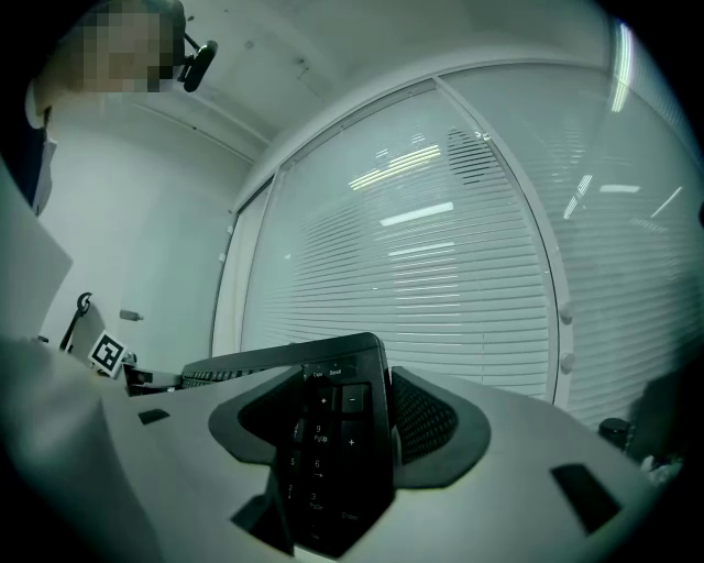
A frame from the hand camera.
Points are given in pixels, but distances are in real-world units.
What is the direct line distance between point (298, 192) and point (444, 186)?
759mm
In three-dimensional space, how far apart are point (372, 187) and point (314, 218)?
286mm
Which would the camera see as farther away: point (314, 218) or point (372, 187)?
point (314, 218)
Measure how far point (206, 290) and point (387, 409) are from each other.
1904mm
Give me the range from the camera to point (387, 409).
84mm
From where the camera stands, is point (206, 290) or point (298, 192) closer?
point (298, 192)
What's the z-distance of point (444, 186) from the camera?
380mm
